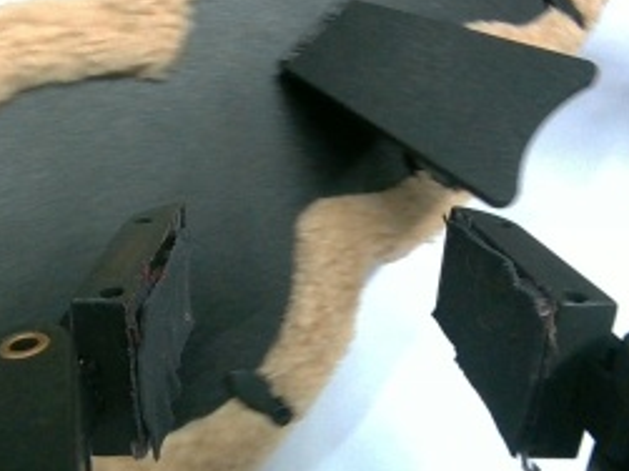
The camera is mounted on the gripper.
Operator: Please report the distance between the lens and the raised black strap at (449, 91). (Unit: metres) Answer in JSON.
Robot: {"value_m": 0.142}
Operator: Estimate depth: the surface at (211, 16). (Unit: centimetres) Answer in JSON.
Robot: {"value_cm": 13.7}
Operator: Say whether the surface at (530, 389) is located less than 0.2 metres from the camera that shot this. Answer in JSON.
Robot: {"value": true}
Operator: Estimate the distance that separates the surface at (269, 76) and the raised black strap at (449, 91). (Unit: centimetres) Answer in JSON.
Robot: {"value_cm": 4.7}
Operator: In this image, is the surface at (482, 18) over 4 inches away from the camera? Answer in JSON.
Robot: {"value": true}
